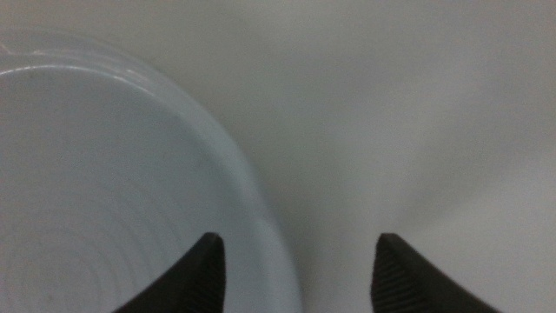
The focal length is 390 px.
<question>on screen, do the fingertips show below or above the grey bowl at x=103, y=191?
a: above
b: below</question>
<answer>b</answer>
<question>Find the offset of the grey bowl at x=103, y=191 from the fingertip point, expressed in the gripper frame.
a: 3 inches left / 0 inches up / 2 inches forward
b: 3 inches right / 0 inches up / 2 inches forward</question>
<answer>a</answer>
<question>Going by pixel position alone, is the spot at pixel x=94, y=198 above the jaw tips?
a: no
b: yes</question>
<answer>b</answer>
